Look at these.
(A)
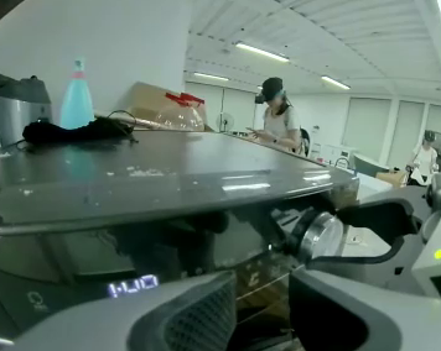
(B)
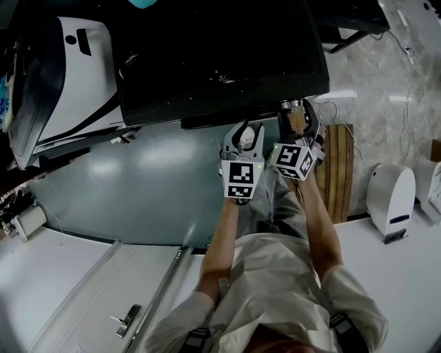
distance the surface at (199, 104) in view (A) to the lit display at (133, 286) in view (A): 0.9 m
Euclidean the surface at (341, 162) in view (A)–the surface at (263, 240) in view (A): 5.8 m
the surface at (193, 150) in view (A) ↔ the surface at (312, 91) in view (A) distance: 6.0 m
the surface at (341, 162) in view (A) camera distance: 4.8 m
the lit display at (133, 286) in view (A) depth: 0.1 m
